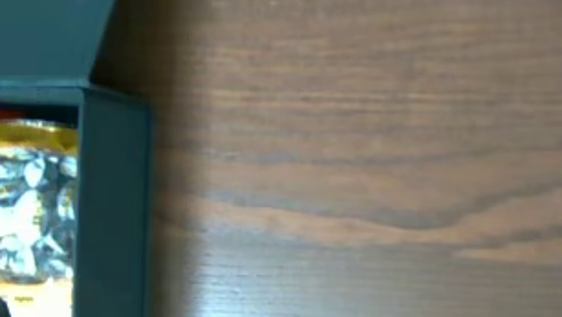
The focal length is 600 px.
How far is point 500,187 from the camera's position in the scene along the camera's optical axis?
32.5 centimetres

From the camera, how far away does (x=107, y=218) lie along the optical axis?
1.009ft

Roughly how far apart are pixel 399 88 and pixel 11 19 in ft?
0.70

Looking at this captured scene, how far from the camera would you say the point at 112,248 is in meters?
0.32

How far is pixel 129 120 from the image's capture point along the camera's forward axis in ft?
1.08

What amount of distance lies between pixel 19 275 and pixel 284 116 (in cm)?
16.5

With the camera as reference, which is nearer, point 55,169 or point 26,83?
point 26,83

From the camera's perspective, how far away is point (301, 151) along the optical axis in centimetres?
34.5

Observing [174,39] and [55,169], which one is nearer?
[55,169]

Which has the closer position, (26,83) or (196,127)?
(26,83)

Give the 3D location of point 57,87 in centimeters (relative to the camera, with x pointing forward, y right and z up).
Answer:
(28.6, -10.7, 3.5)

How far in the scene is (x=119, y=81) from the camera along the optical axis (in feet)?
1.20

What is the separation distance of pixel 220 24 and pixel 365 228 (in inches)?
5.80

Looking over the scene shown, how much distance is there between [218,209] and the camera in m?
0.35

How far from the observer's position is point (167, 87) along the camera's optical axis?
1.183 ft

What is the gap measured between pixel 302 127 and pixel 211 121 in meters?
0.06

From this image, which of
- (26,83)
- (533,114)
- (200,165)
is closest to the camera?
(26,83)

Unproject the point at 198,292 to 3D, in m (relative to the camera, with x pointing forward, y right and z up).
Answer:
(0.355, -0.048, -0.078)

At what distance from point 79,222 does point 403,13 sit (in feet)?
0.68

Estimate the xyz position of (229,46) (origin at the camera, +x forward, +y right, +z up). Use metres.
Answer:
(0.354, -0.031, 0.067)

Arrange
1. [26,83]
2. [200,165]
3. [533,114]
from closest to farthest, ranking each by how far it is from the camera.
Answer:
[26,83]
[533,114]
[200,165]

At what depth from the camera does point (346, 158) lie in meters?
0.34

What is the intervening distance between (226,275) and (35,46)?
0.536 ft
